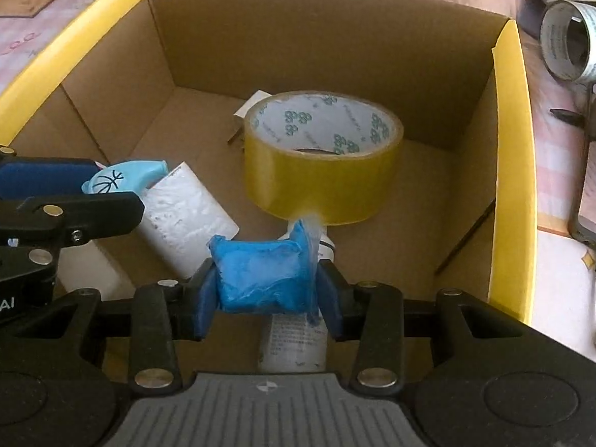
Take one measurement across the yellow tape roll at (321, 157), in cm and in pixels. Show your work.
Physical size ≈ 8.2 cm
Opposite edges: (244, 153), (398, 162)
Size in the image = √((398 − 244)² + (162 − 153)²) = 154 px
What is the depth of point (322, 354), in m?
0.16
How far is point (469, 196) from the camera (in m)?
0.17
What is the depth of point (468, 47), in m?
0.18
